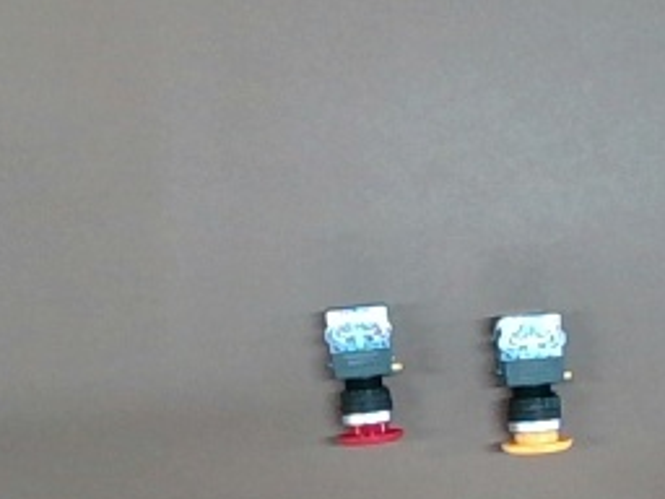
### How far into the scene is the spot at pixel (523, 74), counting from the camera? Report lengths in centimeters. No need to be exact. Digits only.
57

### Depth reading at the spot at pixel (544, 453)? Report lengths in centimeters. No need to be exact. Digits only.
57

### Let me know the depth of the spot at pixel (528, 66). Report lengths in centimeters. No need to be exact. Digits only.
57

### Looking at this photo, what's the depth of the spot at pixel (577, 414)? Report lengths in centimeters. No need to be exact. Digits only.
57

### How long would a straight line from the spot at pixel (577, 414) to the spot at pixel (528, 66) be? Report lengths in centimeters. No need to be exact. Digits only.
20

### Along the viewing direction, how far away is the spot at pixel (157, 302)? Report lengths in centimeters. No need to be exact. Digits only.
57

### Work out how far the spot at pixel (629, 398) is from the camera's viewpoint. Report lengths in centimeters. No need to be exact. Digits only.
57

